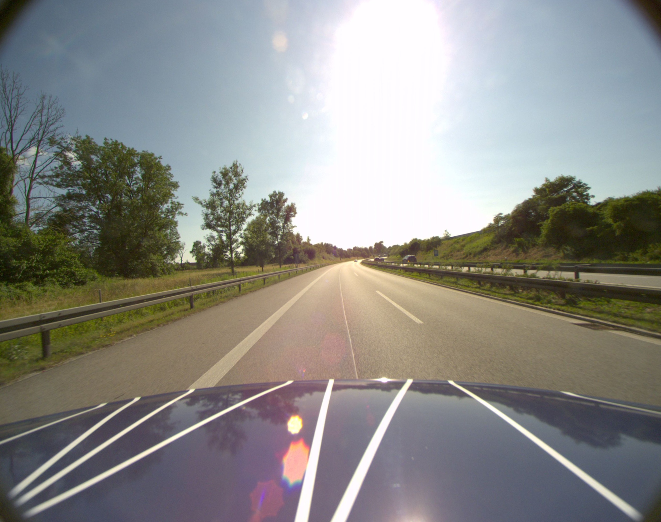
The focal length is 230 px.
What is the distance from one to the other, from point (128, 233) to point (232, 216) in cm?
2993

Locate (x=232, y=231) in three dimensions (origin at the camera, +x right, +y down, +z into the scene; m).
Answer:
(-10.56, -3.39, 24.80)

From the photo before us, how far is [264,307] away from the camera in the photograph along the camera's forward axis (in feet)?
27.8

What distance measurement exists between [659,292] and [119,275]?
172 feet

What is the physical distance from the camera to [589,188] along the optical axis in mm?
32221

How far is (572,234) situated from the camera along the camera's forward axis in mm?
24906

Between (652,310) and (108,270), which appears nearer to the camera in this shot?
(652,310)

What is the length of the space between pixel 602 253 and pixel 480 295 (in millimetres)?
21780

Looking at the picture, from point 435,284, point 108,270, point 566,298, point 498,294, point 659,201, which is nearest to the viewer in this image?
point 566,298

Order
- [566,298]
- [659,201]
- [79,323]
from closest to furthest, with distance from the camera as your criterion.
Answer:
[79,323] < [566,298] < [659,201]

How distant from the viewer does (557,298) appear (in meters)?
7.31

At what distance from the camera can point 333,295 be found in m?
11.2

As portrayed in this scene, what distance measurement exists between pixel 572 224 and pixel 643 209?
5.04 metres

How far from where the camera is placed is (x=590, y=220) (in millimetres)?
24696

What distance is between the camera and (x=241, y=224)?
25561mm

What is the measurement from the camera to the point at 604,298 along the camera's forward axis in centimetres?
545

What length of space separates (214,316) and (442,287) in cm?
1114

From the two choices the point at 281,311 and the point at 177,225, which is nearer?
the point at 281,311

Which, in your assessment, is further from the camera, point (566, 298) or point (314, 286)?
point (314, 286)

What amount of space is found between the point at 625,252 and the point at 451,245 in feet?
132

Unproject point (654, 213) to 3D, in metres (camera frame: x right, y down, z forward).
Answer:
(25.81, -3.98, 18.57)

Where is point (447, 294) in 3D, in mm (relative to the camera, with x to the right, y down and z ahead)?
(5521, 1452, 11030)

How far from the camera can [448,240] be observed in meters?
66.5
